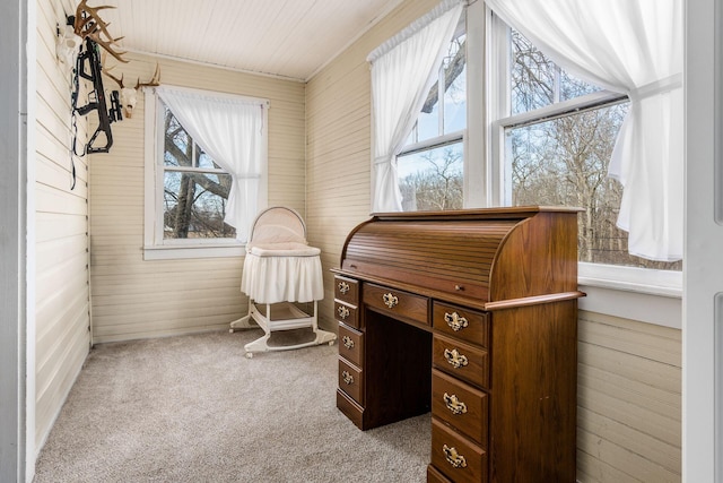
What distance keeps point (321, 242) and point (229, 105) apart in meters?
1.76

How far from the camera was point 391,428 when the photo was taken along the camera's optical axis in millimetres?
2346

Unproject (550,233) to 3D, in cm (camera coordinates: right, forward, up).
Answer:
(77, 167, 3)

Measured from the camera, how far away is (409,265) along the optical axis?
203cm

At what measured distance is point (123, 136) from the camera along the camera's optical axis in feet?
13.1

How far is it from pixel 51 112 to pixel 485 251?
2.41 metres

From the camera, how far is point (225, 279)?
14.7 feet

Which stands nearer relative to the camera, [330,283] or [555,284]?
[555,284]

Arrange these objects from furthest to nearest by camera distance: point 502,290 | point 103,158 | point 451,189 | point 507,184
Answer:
point 103,158
point 451,189
point 507,184
point 502,290

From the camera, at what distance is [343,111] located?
396cm

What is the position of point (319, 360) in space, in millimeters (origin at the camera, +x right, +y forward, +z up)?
(-356, 3457, -996)

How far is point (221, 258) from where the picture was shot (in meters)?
4.47

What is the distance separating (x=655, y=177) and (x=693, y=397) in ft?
3.56

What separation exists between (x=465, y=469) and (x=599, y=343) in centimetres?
77

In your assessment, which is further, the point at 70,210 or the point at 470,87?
the point at 70,210

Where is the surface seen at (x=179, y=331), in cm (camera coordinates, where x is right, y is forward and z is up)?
(-189, 427, -94)

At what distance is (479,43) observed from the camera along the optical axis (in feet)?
7.82

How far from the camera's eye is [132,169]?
404 cm

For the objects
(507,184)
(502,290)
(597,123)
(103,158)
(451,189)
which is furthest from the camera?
(103,158)

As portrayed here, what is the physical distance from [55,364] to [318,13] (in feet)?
10.0

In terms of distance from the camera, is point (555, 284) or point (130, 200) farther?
point (130, 200)

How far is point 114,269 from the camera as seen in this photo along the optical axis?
13.1ft

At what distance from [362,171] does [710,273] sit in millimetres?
3098
